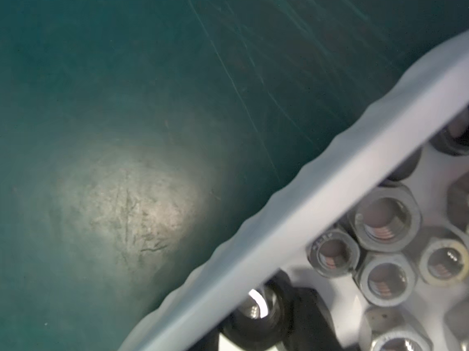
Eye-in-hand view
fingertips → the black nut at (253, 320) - 0.8 centimeters
